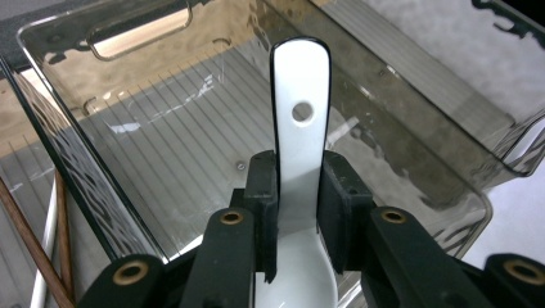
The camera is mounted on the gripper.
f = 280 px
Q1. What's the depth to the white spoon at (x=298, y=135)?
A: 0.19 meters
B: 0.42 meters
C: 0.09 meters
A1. C

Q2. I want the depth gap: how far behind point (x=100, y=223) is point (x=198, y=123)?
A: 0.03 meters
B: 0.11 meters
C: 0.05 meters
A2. B

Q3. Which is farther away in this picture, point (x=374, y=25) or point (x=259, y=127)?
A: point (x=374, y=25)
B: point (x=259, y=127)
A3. A

